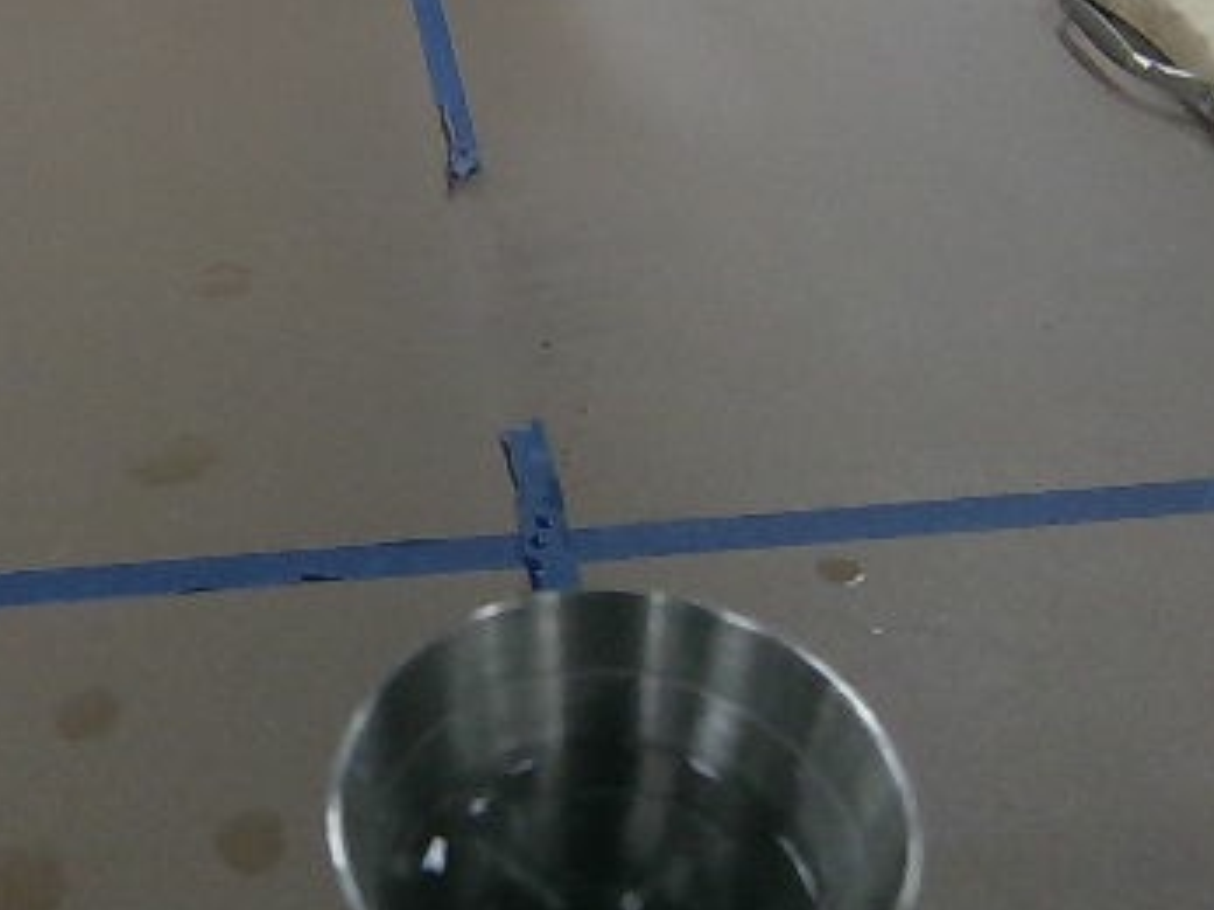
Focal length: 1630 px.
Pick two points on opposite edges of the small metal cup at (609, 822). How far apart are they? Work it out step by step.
True size ≈ 5.1 cm
Endpoints: (327, 822), (918, 822)
Apparent size = 918 - 327 = 591 px
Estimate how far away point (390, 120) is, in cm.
49.6
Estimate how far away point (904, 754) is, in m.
0.285
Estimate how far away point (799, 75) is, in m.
0.525
